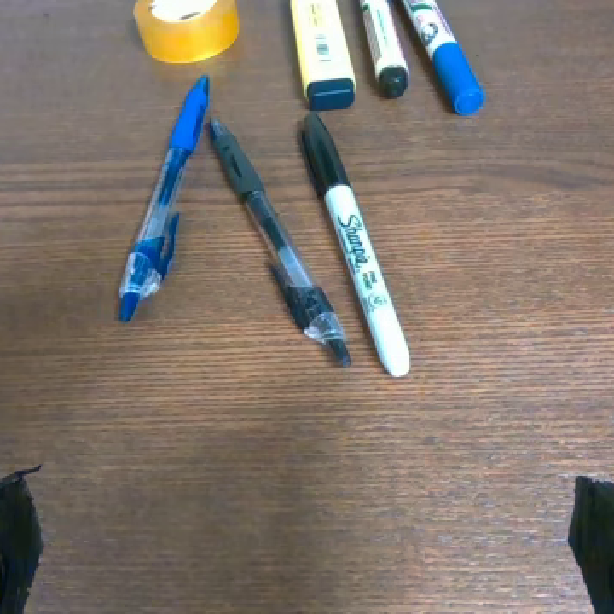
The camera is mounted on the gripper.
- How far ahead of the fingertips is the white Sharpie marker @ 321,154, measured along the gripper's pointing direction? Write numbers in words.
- eighteen centimetres
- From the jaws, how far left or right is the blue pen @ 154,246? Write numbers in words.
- left: seven centimetres
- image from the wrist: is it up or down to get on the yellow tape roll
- up
